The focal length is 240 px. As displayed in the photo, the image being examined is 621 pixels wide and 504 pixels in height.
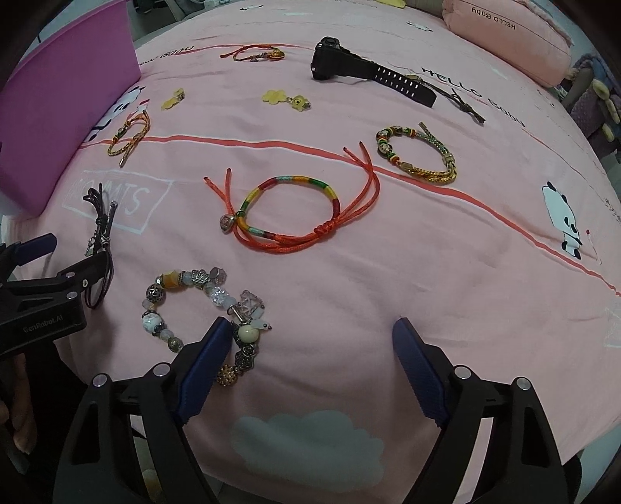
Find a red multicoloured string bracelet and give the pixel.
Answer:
(294, 209)

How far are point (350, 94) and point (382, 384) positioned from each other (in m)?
0.229

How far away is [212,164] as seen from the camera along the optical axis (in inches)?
5.57

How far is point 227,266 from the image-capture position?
11.8cm

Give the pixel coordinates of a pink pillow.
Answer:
(509, 35)

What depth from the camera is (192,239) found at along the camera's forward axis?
12.3 centimetres

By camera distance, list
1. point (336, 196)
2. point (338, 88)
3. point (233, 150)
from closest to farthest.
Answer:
point (336, 196) → point (233, 150) → point (338, 88)

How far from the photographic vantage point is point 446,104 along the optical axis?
19.4 cm

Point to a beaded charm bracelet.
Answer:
(193, 306)

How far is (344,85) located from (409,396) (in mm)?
260

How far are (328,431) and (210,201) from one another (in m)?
0.142

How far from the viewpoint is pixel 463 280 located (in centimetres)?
11.3

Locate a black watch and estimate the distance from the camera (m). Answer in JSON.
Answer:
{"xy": [365, 69], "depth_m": 0.181}

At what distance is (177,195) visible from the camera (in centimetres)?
13.3

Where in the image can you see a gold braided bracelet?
(419, 154)

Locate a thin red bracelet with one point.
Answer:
(260,54)

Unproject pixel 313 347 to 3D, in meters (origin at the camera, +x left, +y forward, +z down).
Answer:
(-0.001, 0.105, 0.038)

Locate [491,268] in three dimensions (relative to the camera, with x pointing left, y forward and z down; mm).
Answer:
(-111, 116, 3)

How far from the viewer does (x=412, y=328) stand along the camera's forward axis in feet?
0.317

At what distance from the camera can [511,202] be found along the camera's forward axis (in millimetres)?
140

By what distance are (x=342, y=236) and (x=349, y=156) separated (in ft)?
0.195

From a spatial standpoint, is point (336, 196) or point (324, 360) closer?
point (324, 360)
